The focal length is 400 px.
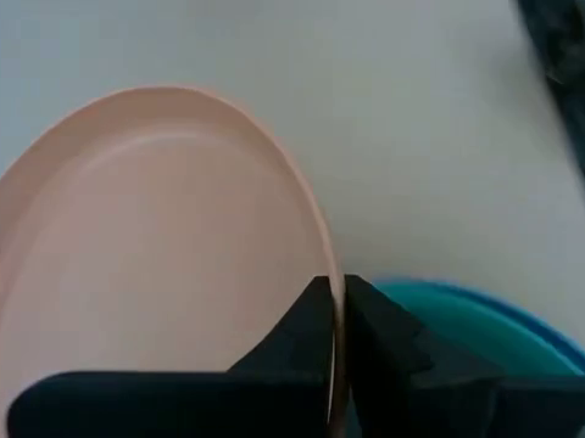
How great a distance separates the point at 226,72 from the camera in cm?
30.5

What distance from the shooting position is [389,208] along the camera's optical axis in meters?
0.264

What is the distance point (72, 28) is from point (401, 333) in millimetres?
372

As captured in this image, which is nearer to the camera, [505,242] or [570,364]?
[570,364]

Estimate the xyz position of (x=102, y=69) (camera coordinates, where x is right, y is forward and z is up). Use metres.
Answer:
(-0.150, 0.312, 0.118)

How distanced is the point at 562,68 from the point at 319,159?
0.583 feet

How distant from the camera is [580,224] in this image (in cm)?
25.3

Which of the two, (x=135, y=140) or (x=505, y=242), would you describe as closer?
(x=135, y=140)

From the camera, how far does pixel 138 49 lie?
31.6 centimetres

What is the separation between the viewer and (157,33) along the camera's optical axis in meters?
0.321

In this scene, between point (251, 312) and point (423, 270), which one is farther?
point (423, 270)

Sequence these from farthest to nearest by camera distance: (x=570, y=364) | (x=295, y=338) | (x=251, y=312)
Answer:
(x=570, y=364) > (x=251, y=312) > (x=295, y=338)

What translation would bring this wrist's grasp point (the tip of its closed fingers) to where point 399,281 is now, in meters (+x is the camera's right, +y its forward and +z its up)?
(0.054, 0.130, -0.018)

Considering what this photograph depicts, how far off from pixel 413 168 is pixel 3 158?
29.9 cm

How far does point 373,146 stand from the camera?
279 mm

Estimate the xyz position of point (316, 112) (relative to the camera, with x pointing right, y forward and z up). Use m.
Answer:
(0.018, 0.290, 0.078)

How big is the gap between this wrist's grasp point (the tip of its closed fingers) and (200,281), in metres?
0.055

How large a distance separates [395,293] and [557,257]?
11.2 centimetres

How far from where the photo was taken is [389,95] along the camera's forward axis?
0.291 m

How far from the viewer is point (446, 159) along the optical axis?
272 millimetres

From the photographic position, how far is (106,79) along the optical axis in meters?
0.309

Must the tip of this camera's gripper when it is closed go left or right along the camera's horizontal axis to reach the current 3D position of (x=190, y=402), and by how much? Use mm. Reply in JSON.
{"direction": "left", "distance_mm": 21}

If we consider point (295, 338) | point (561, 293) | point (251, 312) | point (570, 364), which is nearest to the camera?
point (295, 338)

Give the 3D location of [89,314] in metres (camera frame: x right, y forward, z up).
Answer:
(-0.082, 0.158, -0.039)

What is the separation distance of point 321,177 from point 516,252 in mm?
136

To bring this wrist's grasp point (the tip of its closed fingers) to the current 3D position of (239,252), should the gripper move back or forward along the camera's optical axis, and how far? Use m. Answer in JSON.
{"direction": "forward", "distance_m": 0.028}

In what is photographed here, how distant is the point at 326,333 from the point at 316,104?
0.804 ft
